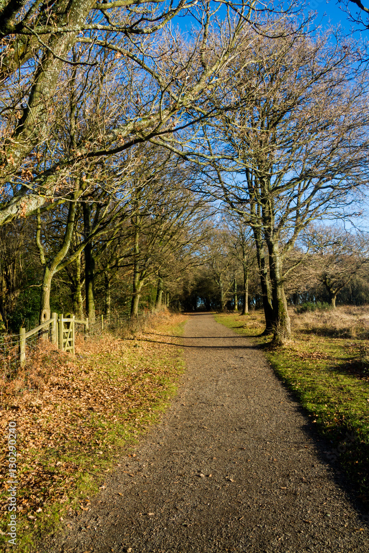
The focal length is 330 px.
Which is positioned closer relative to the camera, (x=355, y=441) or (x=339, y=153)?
(x=355, y=441)

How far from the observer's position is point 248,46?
6.93 m

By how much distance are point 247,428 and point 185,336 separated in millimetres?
13669

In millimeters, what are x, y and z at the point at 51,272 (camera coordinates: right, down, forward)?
(-4692, -147, 11797)

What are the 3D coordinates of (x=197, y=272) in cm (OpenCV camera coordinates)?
(160, -52, 4206)

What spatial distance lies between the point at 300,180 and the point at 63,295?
17186 millimetres

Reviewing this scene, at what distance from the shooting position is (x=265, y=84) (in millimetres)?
10336

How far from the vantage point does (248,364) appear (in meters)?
11.4

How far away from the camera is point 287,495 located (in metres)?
3.91

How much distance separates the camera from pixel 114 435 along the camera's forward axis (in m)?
5.84

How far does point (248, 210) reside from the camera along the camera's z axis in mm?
17109

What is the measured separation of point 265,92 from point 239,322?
19250mm

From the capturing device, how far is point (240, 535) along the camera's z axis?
10.8 ft

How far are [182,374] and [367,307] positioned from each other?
24273 mm

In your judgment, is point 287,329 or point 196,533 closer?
point 196,533

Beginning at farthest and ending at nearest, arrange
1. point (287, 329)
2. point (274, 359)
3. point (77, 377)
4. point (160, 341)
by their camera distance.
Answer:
point (160, 341), point (287, 329), point (274, 359), point (77, 377)

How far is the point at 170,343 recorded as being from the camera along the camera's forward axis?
16578 mm

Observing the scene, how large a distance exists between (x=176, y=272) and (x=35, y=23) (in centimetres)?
2177

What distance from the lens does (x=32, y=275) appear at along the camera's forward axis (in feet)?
67.7

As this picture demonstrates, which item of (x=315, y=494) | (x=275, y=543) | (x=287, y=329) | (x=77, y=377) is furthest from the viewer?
(x=287, y=329)

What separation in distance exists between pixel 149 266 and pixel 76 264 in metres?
5.53

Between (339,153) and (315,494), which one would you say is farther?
(339,153)

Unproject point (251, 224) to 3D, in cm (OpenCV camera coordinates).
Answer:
(257, -201, 1284)
